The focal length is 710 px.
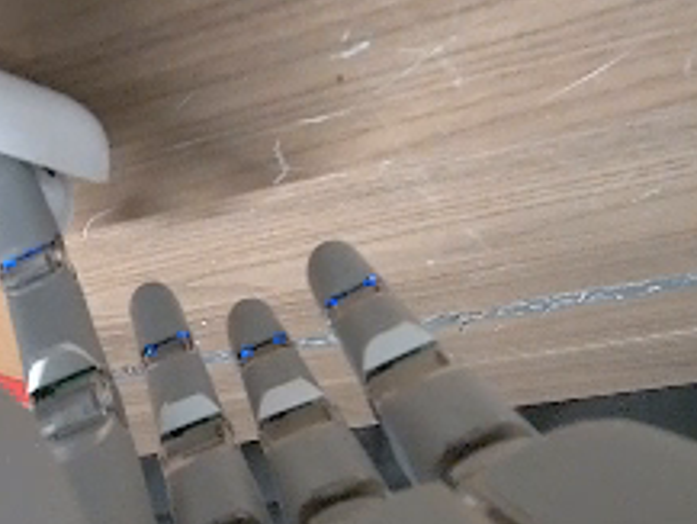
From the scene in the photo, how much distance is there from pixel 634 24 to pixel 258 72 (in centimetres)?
7.9

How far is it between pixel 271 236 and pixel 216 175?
46 millimetres

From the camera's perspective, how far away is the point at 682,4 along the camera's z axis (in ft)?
0.624

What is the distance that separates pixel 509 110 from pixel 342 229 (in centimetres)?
6.2

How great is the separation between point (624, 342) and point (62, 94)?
0.397 metres

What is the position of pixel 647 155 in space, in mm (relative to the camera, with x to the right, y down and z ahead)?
(78, -25, 256)

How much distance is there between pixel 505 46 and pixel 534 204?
0.090 meters

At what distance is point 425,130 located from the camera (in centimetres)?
20.9

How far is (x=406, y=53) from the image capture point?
0.177m

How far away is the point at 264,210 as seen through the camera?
226 millimetres

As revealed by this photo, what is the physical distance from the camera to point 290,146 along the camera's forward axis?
0.651 ft

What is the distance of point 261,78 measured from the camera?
6.70 inches

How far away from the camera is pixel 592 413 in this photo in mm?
642

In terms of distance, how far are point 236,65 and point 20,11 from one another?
0.162ft

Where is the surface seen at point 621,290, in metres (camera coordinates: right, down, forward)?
(0.111, 0.015, 0.382)

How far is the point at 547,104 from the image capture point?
0.213 m

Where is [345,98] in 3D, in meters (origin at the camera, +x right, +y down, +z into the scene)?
(-0.003, -0.035, 0.185)

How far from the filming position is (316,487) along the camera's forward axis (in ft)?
0.433
